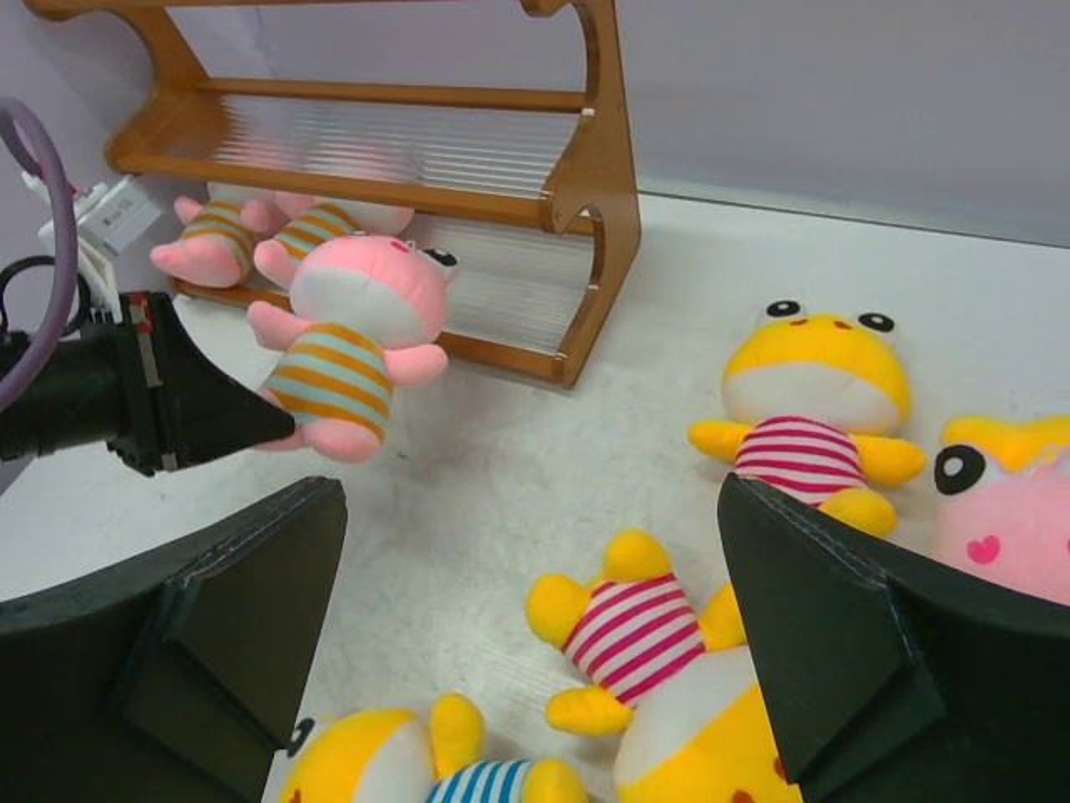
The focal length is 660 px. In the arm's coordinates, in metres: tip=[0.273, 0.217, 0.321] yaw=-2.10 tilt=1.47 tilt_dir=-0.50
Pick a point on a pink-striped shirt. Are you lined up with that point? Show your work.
Pink-striped shirt: pixel (637, 634)
Where the gripper would land if it went straight down: (643, 694)
Error right in the image ~ 0.000 m
Error up in the image ~ 0.031 m
Image right, in the arm's axes = (cos(yaw), sin(yaw)) = (cos(-2.10), sin(-2.10)) = (-0.505, -0.863)
Image up, in the arm's axes = (-sin(yaw), cos(yaw)) = (0.863, -0.505)
Move = error right * image right + error up * image up = 0.000 * (-0.505, -0.863) + 0.031 * (0.863, -0.505) = (0.027, -0.016) m
New position = tip + move = (0.273, 0.217) + (0.027, -0.016) = (0.300, 0.201) m
Distance to move = sqrt(0.027**2 + (-0.016)**2) = 0.031 m
Lined up (within 0.02 m)? 0.031 >= 0.02, so no
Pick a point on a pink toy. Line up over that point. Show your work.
Pink toy: pixel (370, 305)
Where the gripper would land if it went straight down: (643, 694)
Error right in the image ~ -0.148 m
Error up in the image ~ 0.230 m
Image right, in the arm's axes = (cos(yaw), sin(yaw)) = (cos(-2.10), sin(-2.10)) = (-0.505, -0.863)
Image up, in the arm's axes = (-sin(yaw), cos(yaw)) = (0.863, -0.505)
Move = error right * image right + error up * image up = -0.148 * (-0.505, -0.863) + 0.230 * (0.863, -0.505) = (0.273, 0.012) m
New position = tip + move = (0.273, 0.217) + (0.273, 0.012) = (0.546, 0.229) m
Distance to move = sqrt(0.273**2 + 0.012**2) = 0.273 m
Lined up before the move (within 0.02 m)? 0.273 >= 0.02, so no
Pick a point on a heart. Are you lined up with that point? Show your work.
Heart: pixel (982, 551)
Where the gripper would land if it went straight down: (643, 694)
Error right in the image ~ 0.173 m
Error up in the image ~ 0.049 m
Image right, in the arm's axes = (cos(yaw), sin(yaw)) = (cos(-2.10), sin(-2.10)) = (-0.505, -0.863)
Image up, in the arm's axes = (-sin(yaw), cos(yaw)) = (0.863, -0.505)
Move = error right * image right + error up * image up = 0.173 * (-0.505, -0.863) + 0.049 * (0.863, -0.505) = (-0.045, -0.174) m
New position = tip + move = (0.273, 0.217) + (-0.045, -0.174) = (0.228, 0.043) m
Distance to move = sqrt((-0.045)**2 + (-0.174)**2) = 0.180 m
Lined up (within 0.02 m)? 0.180 >= 0.02, so no
